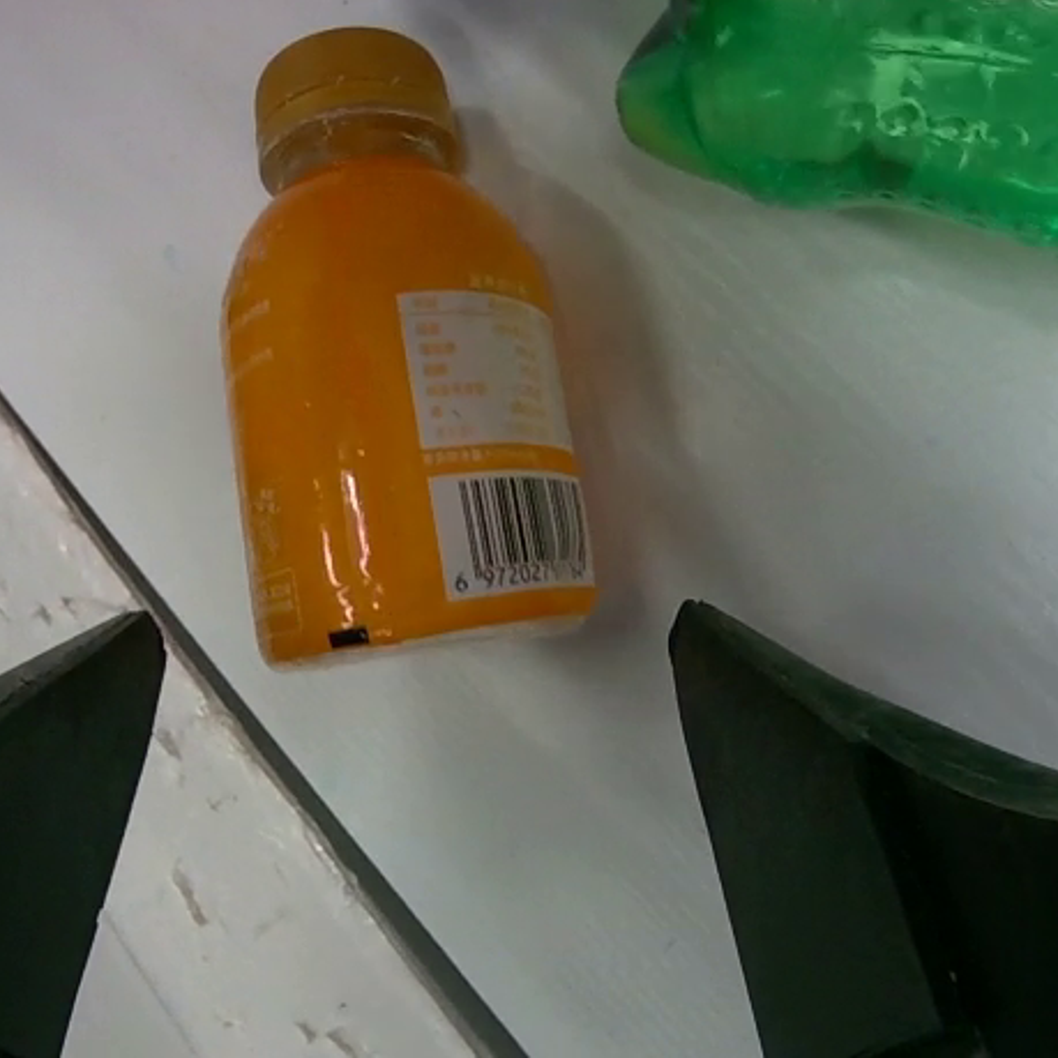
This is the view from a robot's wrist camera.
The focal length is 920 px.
<question>Making a two-panel strip of the green bottle at column 983, row 88 and the orange bottle at column 409, row 487 arranged as they are in the photo, which panel goes on the left, the green bottle at column 983, row 88 or the orange bottle at column 409, row 487?</question>
<answer>The orange bottle</answer>
<question>Reading the image from left to right, which do you come to first, the orange bottle at column 409, row 487 or the green bottle at column 983, row 88?</question>
<answer>The orange bottle</answer>
